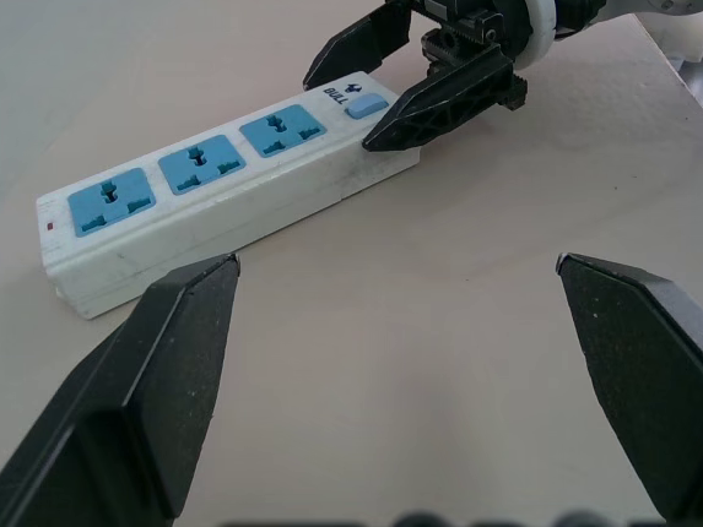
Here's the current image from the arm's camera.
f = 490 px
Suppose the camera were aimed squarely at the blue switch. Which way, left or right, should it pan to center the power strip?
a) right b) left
b)
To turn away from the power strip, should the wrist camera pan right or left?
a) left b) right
b)
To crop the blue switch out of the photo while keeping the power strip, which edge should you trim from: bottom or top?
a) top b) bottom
a)
